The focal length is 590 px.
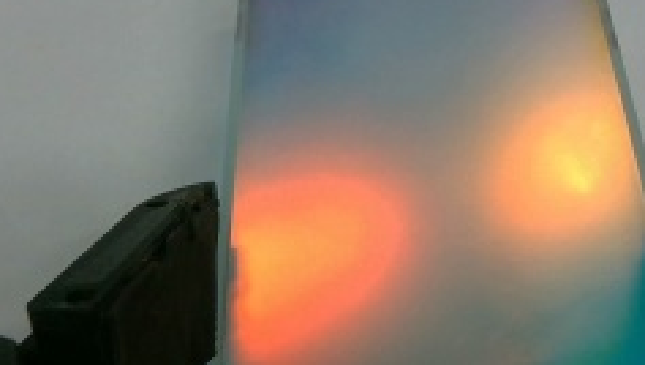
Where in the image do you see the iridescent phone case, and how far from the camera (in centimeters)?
[455, 232], 8.6 centimeters

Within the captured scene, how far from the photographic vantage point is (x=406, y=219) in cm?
8.7

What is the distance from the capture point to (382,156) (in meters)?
0.09

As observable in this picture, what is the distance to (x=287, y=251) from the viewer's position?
8.6 centimetres

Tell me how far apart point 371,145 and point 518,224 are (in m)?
0.03

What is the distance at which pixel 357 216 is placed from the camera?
8.8cm

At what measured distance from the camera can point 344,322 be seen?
8.1 centimetres

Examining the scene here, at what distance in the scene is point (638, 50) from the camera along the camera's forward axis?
0.493 feet

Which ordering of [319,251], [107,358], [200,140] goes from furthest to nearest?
[200,140]
[319,251]
[107,358]

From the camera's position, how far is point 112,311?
6.5 cm

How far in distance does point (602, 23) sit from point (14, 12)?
0.457 feet

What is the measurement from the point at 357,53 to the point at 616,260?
5.3 cm

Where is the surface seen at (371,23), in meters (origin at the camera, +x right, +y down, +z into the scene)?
(0.009, -0.028, 0.103)

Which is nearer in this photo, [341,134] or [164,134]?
[341,134]

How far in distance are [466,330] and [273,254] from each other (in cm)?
2.9

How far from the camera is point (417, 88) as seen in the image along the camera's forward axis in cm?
9.7

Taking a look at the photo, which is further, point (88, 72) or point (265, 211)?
point (88, 72)

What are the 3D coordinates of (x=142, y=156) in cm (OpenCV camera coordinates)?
(-4.0, -0.6, 14.1)
